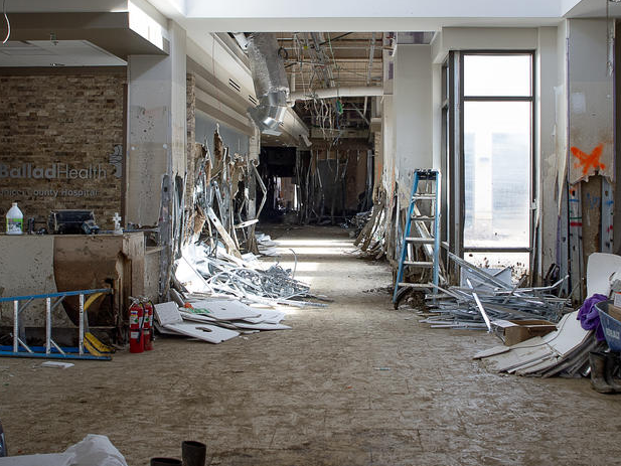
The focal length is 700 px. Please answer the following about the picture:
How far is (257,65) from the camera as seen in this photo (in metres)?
11.1

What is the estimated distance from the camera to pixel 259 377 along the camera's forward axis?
571 cm

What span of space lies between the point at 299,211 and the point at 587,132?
21080mm

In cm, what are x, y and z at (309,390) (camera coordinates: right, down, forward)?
(-1, 119, 532)

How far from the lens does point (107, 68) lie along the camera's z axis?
10630 millimetres

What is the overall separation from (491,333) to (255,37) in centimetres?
541

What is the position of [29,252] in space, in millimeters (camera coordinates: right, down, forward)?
(-2724, 185, 6863)

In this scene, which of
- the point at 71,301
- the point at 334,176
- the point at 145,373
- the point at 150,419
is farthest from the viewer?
the point at 334,176

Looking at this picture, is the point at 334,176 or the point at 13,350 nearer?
the point at 13,350

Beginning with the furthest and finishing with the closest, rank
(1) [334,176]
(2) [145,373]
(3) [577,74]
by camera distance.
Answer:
(1) [334,176]
(3) [577,74]
(2) [145,373]

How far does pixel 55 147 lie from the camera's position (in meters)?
10.9

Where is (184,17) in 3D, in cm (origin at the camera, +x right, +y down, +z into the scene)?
(-150, -258, 842)

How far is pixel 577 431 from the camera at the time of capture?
437cm

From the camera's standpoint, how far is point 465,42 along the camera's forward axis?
9.11 metres

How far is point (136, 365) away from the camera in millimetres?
6189

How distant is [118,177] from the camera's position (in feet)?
35.5

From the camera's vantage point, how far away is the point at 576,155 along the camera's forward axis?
27.3 feet

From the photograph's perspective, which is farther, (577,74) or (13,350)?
(577,74)

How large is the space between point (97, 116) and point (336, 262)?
6.11 meters

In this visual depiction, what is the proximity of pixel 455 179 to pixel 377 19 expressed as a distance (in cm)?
230

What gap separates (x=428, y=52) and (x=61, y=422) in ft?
31.1

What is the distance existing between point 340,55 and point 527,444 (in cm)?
1165

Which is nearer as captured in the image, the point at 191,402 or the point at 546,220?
the point at 191,402
